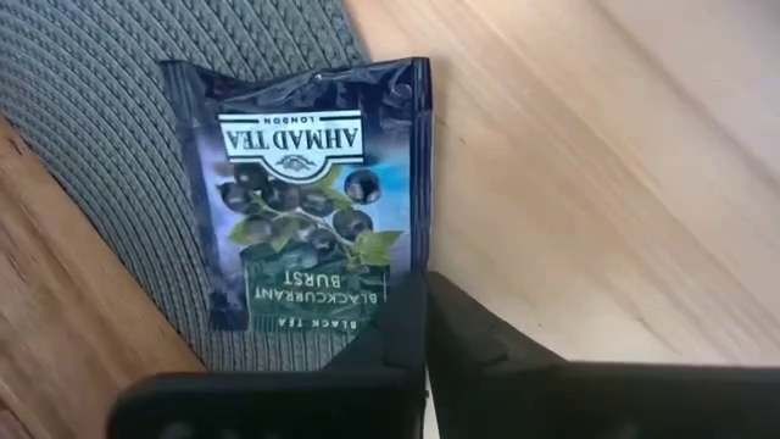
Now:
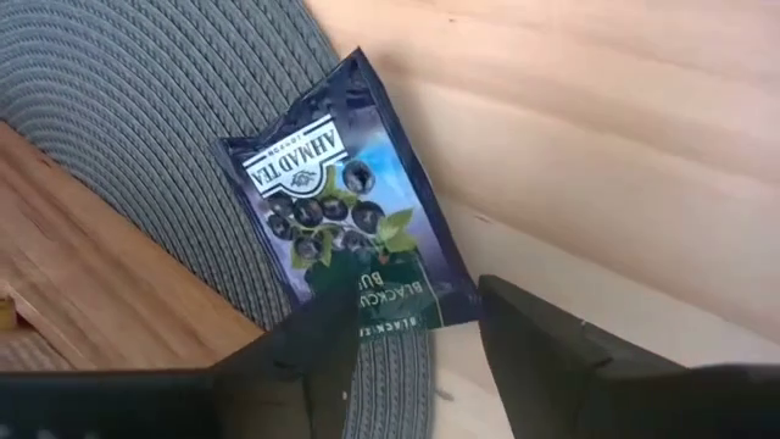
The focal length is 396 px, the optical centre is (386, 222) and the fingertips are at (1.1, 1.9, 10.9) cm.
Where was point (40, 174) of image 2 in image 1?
[10, 167]
